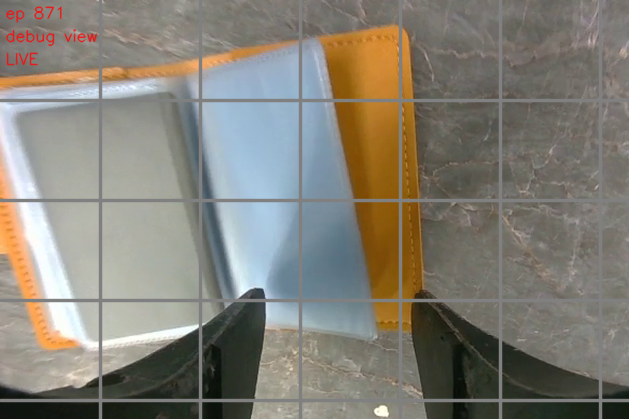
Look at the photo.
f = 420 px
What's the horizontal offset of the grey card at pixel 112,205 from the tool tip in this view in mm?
80 mm left
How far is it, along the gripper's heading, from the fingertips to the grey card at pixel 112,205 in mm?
about 28 mm
